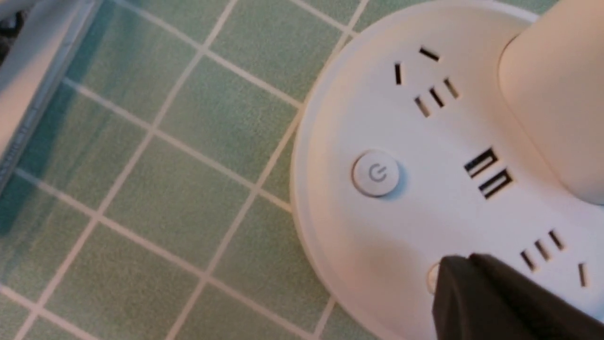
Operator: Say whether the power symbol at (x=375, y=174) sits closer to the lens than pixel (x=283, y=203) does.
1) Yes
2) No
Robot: 1
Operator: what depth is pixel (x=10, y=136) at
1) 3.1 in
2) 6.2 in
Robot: 2
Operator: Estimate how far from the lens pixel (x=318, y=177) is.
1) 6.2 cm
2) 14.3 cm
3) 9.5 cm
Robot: 2
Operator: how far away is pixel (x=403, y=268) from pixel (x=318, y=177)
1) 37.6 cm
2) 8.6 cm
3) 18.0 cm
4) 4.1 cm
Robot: 4
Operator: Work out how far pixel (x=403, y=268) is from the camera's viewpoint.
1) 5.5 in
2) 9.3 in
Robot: 1
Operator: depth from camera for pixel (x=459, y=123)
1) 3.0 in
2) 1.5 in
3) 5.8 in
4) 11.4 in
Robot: 3
